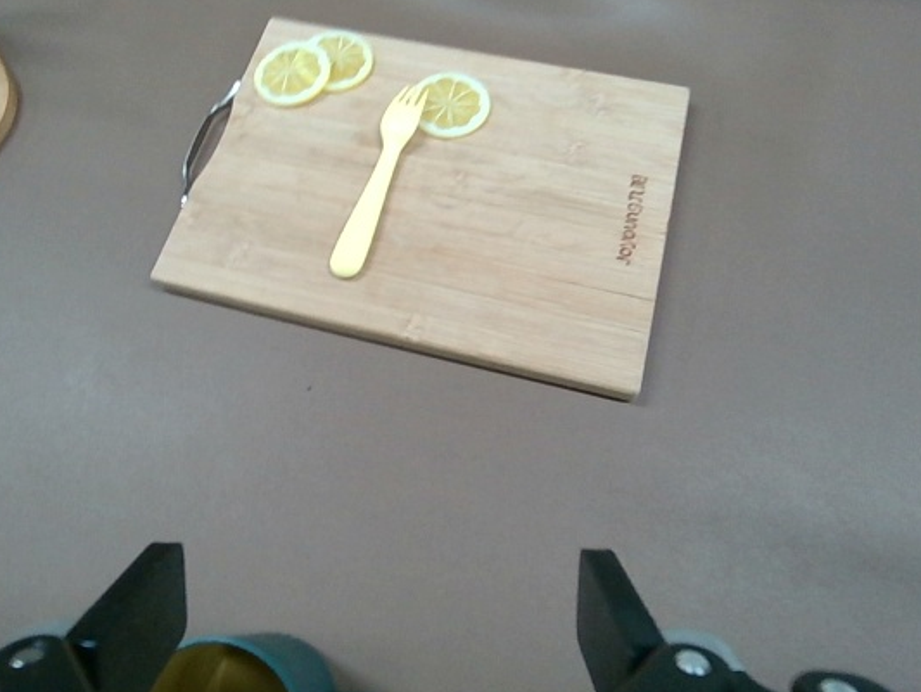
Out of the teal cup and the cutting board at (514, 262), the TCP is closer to the teal cup.
